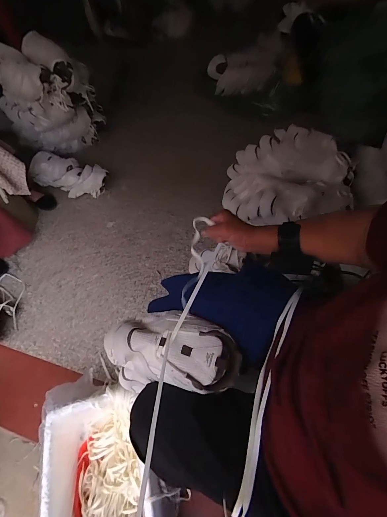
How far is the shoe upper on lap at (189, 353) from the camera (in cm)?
50.2
